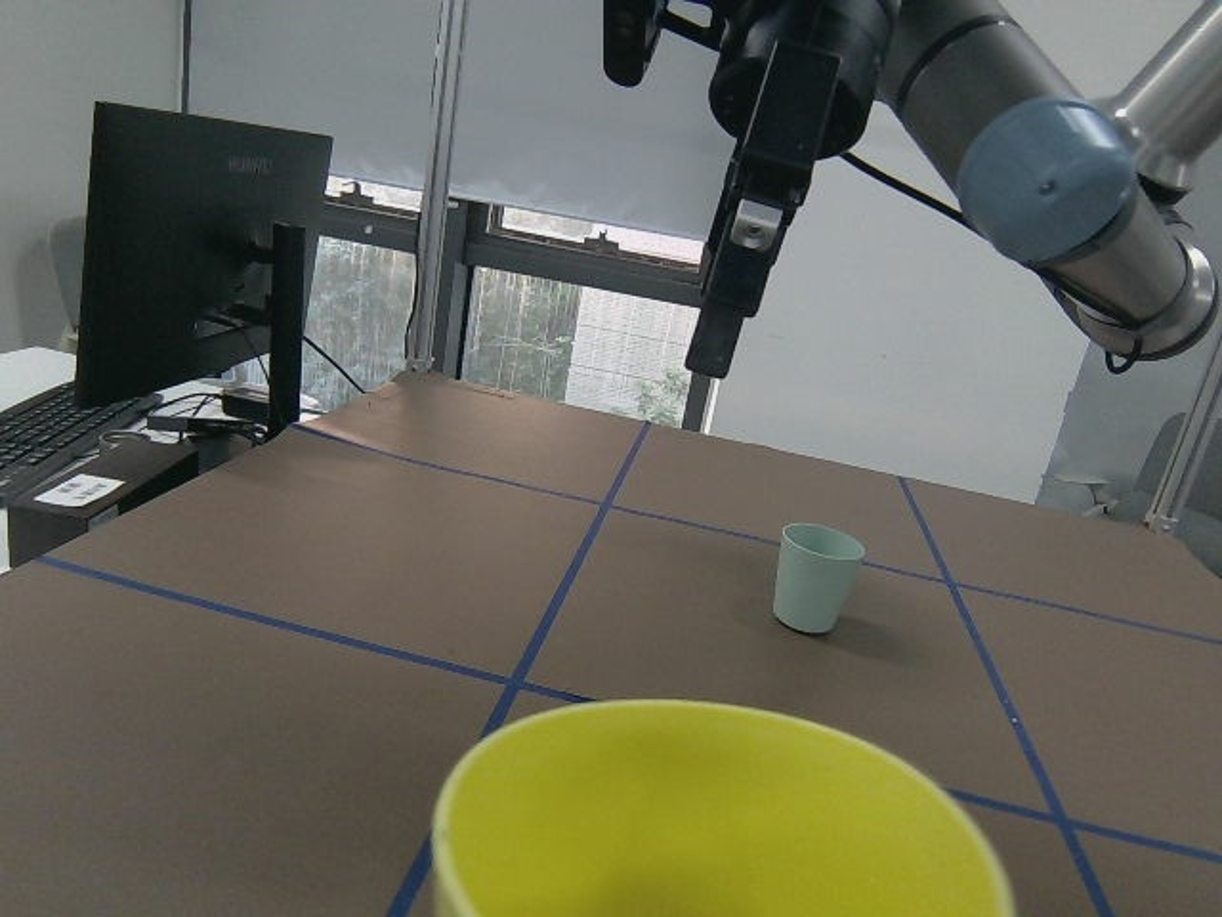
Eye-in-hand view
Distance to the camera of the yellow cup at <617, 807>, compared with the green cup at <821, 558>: closer.
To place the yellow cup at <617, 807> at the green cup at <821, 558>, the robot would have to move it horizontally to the right in the image.
